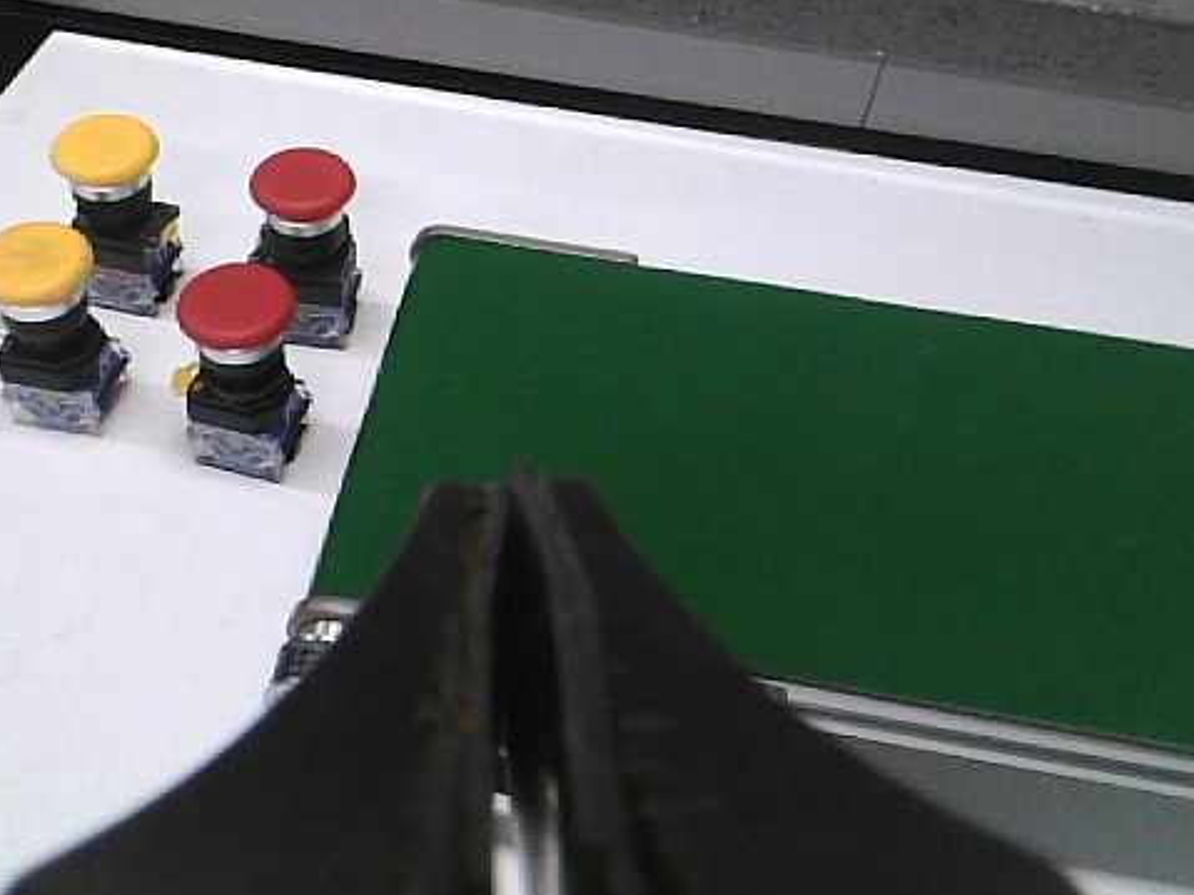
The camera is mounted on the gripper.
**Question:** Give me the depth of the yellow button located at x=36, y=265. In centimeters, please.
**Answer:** approx. 41 centimetres

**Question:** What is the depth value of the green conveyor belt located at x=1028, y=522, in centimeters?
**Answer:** approx. 36 centimetres

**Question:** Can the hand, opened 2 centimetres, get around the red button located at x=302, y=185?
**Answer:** nope

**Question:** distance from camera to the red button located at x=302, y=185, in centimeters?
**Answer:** approx. 44 centimetres

